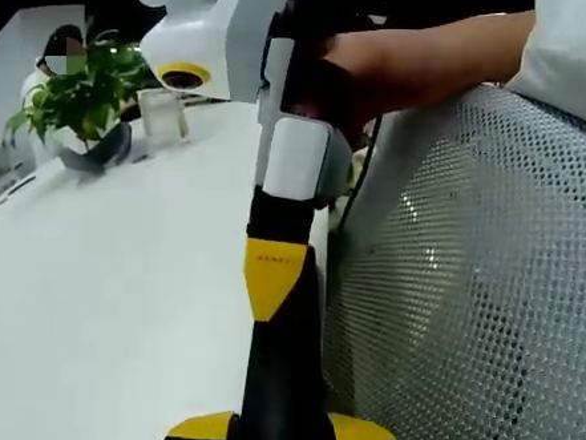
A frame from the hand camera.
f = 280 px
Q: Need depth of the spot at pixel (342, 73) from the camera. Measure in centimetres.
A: Approx. 10.7 centimetres.
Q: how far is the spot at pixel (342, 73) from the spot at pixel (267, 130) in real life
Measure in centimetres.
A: Approx. 4.3 centimetres.
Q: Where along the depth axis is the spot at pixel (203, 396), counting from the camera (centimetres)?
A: Approx. 11.9 centimetres.
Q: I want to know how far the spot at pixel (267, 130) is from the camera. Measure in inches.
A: Approx. 3.9 inches.
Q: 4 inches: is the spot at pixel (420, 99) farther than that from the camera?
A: Yes.
